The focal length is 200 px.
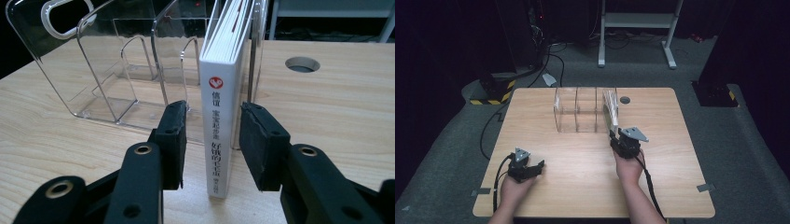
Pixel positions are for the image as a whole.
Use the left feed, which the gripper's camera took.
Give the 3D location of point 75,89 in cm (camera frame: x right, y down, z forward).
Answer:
(-16.7, -3.0, 27.7)

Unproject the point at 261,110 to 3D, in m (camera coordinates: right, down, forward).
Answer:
(0.029, -0.001, 0.093)

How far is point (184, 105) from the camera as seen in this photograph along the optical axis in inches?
4.03

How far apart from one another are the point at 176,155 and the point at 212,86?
4.2 cm

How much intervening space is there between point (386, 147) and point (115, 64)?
29.4cm

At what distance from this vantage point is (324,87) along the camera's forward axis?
27.0cm

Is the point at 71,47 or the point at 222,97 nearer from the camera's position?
the point at 222,97

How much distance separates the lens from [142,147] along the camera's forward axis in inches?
2.92

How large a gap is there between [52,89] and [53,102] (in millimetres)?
46

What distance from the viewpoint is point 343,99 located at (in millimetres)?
249

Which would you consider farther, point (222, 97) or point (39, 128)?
point (39, 128)

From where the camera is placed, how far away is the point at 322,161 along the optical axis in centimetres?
6.5

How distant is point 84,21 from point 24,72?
338 mm

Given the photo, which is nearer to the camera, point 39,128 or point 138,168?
point 138,168

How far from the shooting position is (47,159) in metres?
0.233

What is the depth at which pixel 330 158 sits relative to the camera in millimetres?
192

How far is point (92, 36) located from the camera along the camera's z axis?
7.85 inches

